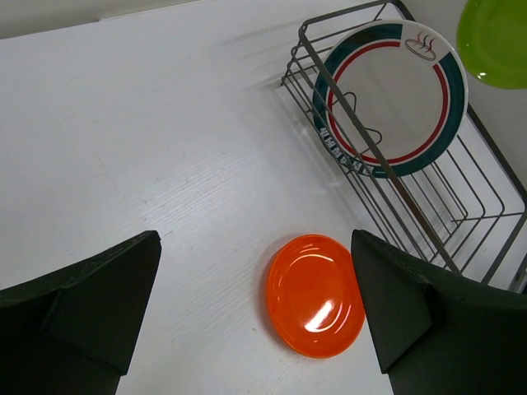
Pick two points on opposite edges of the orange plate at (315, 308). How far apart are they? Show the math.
Physical span ≈ 14.8 cm
Edge pixels: (298, 237), (327, 356)
Apparent span = sqrt((327 - 298)^2 + (356 - 237)^2) = 122 px
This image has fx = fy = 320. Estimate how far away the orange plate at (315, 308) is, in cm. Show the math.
Depth = focal length * physical span / apparent span = 320 * 14.8 / 122 = 38.8 cm
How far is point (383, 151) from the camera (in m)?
0.448
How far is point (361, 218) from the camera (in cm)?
49.3
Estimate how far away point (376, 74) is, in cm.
41.9
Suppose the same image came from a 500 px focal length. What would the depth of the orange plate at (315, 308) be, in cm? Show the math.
Depth = focal length * physical span / apparent span = 500 * 14.8 / 122 = 60.7 cm
